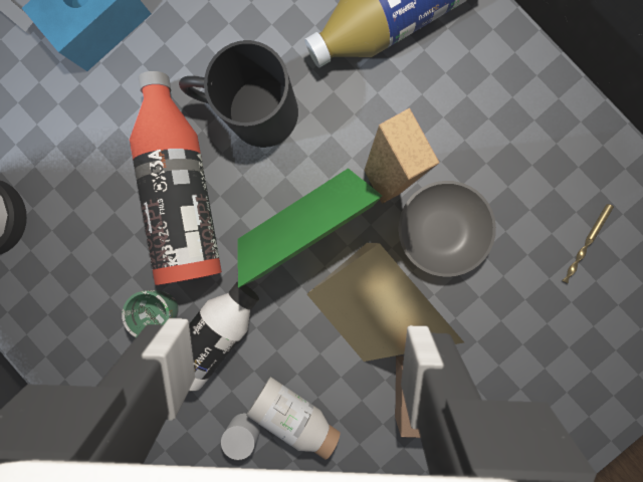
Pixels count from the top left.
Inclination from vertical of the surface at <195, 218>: 40 deg
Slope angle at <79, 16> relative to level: 0 deg
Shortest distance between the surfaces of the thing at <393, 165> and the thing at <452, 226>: 9 mm
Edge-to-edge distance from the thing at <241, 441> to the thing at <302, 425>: 11 mm
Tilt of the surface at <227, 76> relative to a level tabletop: 90 deg
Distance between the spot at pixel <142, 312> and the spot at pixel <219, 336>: 111 mm
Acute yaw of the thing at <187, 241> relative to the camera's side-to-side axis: 80 deg
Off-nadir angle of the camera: 3 deg
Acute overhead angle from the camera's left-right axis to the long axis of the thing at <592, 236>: 60 deg
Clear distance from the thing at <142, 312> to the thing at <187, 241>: 10 mm
